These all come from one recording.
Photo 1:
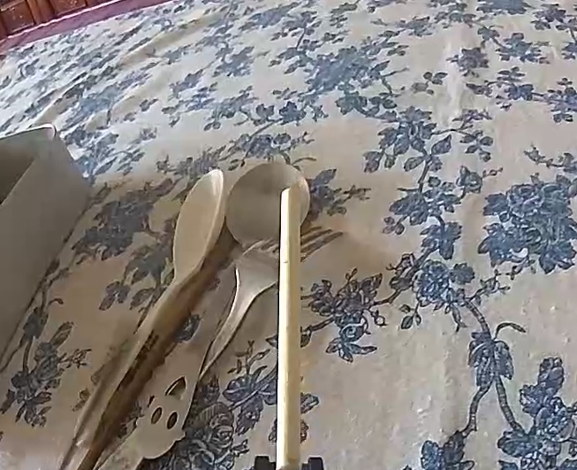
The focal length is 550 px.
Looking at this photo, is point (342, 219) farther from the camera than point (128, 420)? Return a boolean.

True

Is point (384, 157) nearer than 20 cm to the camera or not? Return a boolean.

False

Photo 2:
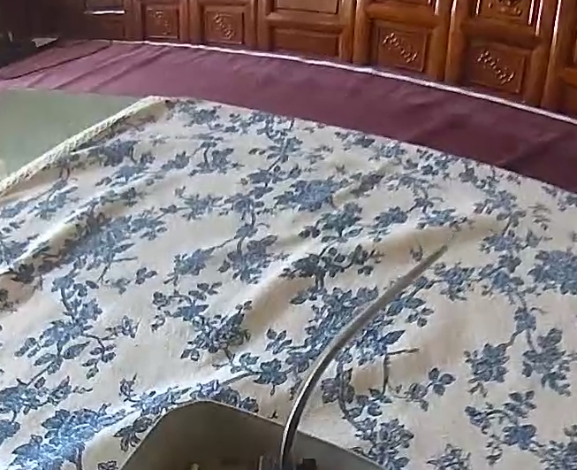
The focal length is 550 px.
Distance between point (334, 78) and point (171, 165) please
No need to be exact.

Somewhere around 65 cm.

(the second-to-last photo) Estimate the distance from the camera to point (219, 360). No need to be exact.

I'd estimate 23 cm.

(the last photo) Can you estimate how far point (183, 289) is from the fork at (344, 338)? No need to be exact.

That's roughly 13 cm.

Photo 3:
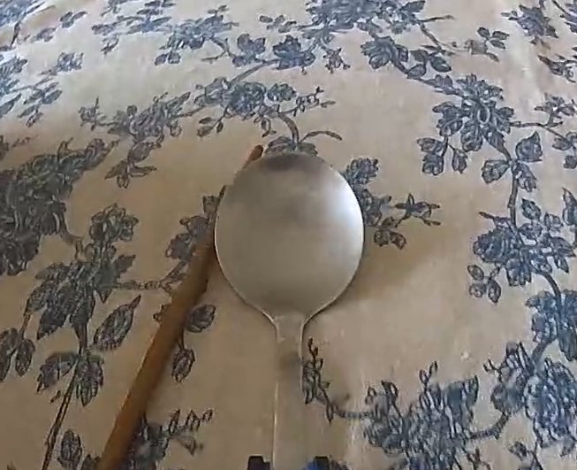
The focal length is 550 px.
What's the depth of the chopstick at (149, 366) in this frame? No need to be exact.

14 cm from the camera.

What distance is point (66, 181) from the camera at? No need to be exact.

Maybe 19 cm.

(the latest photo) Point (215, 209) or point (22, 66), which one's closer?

Going with point (215, 209).

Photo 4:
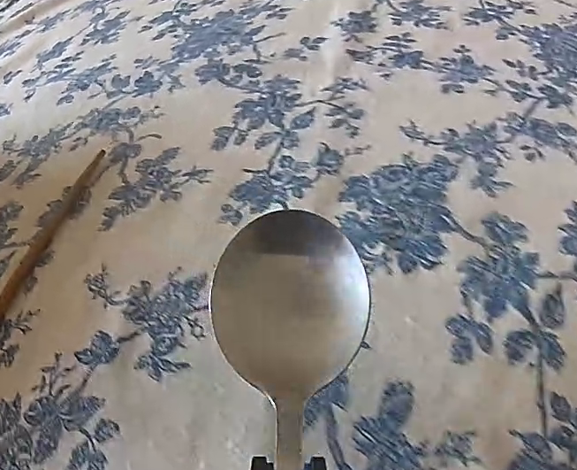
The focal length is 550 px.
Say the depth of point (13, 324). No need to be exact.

It's roughly 20 cm from the lens.

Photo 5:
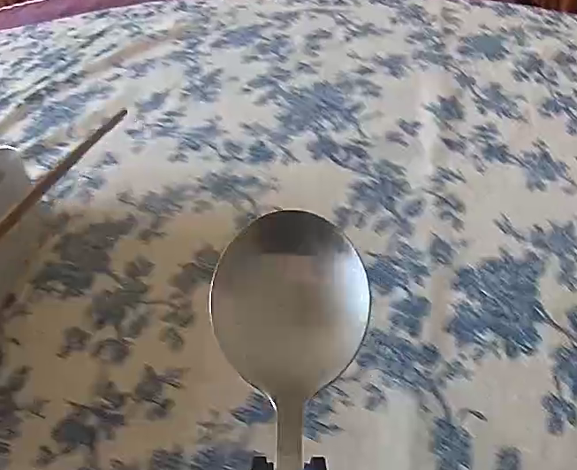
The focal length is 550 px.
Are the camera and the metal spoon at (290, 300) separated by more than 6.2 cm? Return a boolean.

True

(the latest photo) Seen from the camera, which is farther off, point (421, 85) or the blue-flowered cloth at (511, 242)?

My answer is point (421, 85).

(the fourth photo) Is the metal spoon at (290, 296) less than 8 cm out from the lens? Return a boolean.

False

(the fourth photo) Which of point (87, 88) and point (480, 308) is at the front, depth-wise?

Looks like point (480, 308).

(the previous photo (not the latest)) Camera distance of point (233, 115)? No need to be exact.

28 cm, roughly.

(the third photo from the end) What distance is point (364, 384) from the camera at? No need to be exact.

The camera is 14 cm from point (364, 384).

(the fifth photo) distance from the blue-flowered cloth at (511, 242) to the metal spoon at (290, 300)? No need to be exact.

18 cm

